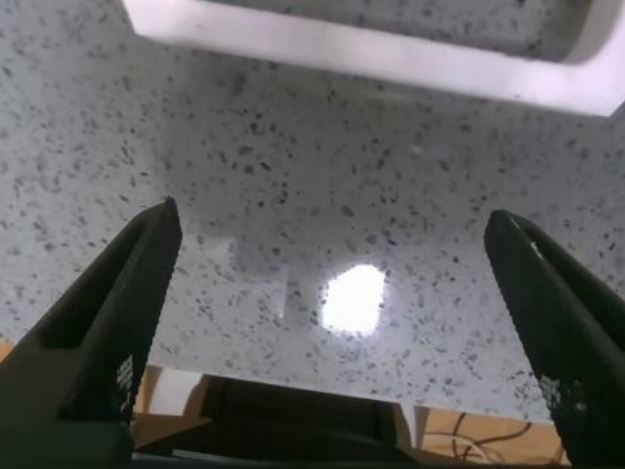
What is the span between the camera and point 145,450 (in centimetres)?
24.4

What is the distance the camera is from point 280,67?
14.6 centimetres

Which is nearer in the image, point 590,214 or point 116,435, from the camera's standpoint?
point 116,435

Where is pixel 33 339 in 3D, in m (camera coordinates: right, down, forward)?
(-0.051, 0.019, 0.075)

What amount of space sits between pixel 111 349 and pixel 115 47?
0.113 m

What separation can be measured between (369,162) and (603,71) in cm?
7.2

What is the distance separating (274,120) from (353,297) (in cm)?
7.4

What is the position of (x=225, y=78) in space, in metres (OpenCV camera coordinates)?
(-0.030, -0.054, 0.147)

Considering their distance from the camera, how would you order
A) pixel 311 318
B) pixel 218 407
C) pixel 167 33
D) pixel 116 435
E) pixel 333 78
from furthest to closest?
pixel 218 407 > pixel 311 318 > pixel 333 78 > pixel 167 33 > pixel 116 435

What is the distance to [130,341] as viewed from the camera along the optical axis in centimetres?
8.8

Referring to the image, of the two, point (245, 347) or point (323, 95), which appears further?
point (245, 347)

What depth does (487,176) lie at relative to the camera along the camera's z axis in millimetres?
156

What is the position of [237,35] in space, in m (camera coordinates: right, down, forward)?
(-0.020, -0.053, 0.113)

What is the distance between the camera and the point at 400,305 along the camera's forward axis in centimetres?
16.9

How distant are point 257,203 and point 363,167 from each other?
0.042 metres

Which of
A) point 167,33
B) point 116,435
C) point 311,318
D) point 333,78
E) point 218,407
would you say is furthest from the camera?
point 218,407

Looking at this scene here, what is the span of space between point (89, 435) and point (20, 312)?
5.60 inches

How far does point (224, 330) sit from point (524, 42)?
0.152 m

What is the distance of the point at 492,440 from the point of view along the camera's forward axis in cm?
111.0

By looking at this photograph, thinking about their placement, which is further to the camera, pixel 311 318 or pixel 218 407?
pixel 218 407

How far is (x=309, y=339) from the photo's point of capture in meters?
0.173

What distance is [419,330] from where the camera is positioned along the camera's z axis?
172mm

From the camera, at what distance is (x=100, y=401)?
74 mm
